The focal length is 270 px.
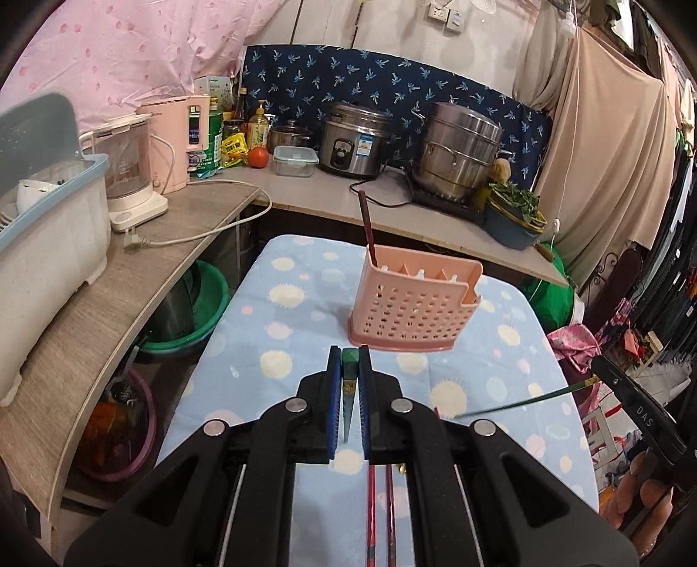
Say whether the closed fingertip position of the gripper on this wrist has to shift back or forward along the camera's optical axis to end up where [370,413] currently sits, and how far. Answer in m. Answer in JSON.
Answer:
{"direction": "back", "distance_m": 0.057}

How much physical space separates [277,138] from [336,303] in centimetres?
83.4

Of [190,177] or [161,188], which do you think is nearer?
[161,188]

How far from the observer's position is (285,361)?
360 millimetres

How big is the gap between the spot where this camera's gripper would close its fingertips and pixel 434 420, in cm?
7.0

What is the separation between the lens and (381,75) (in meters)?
0.87

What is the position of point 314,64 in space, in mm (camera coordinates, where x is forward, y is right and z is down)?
(858, -150, -933)

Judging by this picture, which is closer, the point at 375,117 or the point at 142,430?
the point at 142,430

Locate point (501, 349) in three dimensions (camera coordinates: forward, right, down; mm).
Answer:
(452, 298, 130)

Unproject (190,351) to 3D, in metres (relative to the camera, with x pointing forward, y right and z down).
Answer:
(0.526, -0.368, 0.159)

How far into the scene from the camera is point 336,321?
17.29 inches

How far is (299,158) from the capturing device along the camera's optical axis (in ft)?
2.58

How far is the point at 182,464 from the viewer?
0.148 ft

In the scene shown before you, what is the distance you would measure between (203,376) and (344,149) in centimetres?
80.0

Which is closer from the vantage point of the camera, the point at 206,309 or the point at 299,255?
the point at 299,255

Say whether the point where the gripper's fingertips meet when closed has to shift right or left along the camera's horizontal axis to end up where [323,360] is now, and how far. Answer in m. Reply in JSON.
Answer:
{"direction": "left", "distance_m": 0.038}

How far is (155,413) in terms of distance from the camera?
39.1 centimetres

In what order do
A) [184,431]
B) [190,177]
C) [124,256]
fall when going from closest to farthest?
[184,431], [124,256], [190,177]

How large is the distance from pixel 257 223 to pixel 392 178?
59.1 cm

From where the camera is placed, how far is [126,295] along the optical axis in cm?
28.8

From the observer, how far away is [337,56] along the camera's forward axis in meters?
0.83

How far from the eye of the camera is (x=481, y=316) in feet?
1.71

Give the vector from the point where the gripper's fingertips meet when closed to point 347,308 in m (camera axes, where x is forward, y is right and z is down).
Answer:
(0.339, -0.003, 0.011)

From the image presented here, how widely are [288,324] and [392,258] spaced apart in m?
0.19

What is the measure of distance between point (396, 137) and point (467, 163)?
45.4cm

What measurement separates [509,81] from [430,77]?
1.559 feet

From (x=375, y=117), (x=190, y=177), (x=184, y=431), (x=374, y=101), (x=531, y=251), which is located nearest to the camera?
(x=184, y=431)
